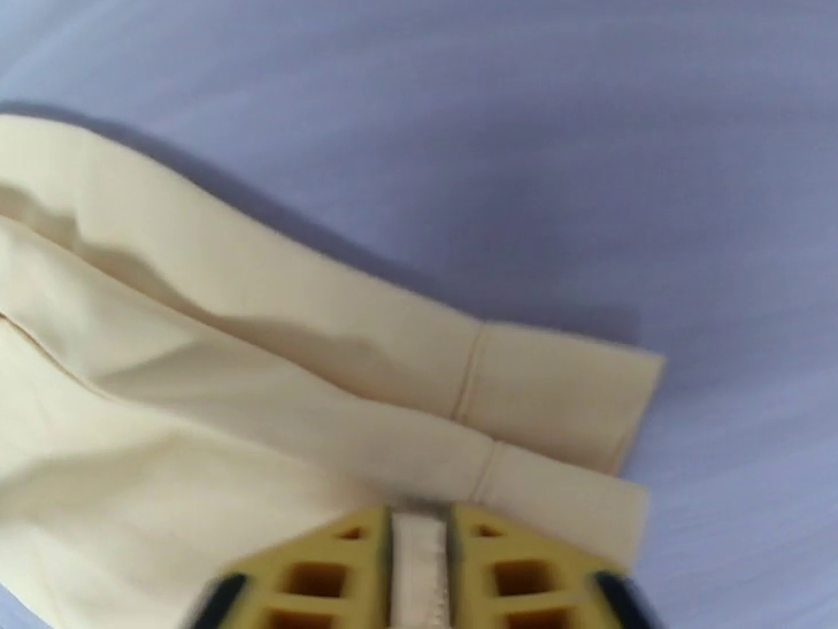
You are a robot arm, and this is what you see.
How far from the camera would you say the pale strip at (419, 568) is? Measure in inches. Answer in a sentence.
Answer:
Its depth is about 3.7 inches.
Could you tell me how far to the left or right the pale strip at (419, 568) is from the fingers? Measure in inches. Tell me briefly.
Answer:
Roughly 0.2 inches left for the pale strip at (419, 568).
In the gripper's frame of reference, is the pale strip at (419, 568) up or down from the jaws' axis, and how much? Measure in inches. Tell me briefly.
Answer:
0.6 inches down.
